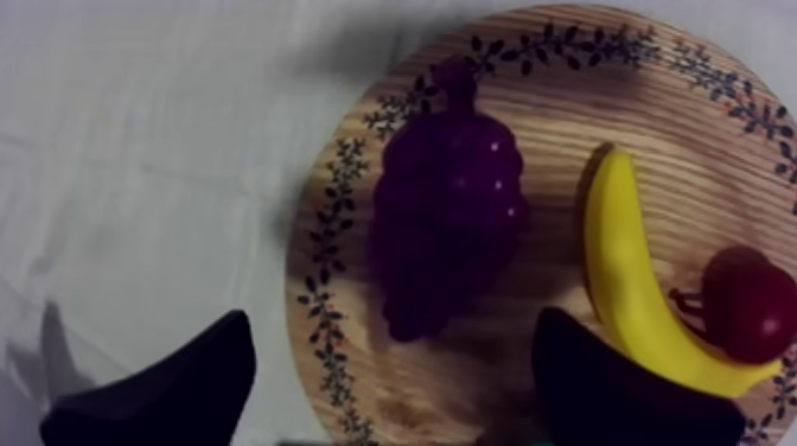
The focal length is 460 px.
Before the grasp: does the grapes at [450, 220] fit within a 0.1 m grip aperture? (Y/N) Y.
In the real world, how long is the grapes at [450, 220]? Reply in plain English. Lengthwise, the grapes at [450, 220] comes in at around 0.130 m.
Give the 3D distance separating the board at [663, 108] and the grapes at [450, 220]. Reply in plain English. The board at [663, 108] and the grapes at [450, 220] sit about 0.117 m from each other.
